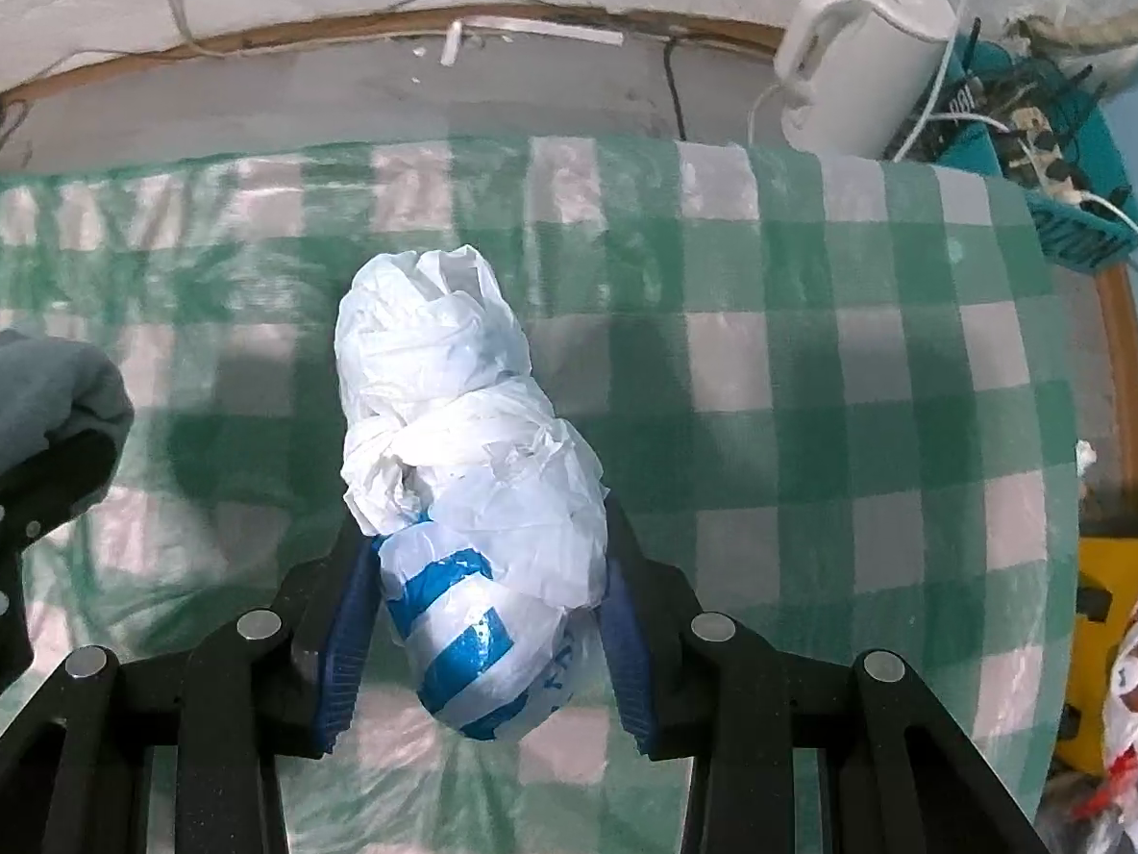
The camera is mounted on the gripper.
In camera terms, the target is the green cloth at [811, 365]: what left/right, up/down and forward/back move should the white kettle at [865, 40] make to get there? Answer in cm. left: 24.9, down: 31.4, back: 22.9
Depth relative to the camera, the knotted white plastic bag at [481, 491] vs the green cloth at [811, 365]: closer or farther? closer
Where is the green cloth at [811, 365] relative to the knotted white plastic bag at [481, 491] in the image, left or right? right
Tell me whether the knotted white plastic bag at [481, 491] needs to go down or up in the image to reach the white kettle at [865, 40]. up
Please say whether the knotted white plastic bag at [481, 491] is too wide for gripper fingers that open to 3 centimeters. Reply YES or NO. YES
